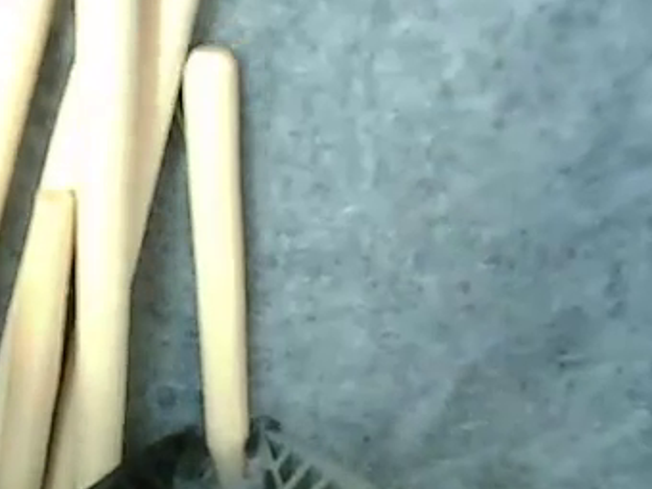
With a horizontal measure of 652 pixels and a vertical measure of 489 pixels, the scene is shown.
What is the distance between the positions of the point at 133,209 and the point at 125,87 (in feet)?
0.048

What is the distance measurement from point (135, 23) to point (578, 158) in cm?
5.4

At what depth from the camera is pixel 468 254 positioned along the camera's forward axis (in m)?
0.112

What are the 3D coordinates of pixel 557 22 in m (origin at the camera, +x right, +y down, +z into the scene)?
(0.025, -0.024, 0.099)

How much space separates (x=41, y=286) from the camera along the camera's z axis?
103 millimetres

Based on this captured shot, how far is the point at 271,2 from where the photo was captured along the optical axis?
9.6 cm

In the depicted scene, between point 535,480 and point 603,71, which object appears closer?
point 603,71

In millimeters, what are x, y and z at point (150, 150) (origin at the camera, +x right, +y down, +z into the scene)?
(-20, -11, 100)

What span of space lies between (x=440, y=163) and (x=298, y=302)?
2.5cm

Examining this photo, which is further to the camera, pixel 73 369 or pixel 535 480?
pixel 535 480

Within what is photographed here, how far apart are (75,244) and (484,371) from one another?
58mm

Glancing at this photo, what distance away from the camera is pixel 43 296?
0.339 ft

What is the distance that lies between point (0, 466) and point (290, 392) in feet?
0.134

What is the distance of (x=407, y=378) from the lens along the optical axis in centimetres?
12.0

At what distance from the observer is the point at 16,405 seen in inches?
4.27

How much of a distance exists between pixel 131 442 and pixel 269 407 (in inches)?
0.83

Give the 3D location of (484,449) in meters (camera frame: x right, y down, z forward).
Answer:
(0.023, 0.030, 0.127)

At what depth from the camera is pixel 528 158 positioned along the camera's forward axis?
10.7 cm

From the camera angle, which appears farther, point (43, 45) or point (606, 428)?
point (606, 428)

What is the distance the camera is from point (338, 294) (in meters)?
0.113

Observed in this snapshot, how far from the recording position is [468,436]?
126 millimetres
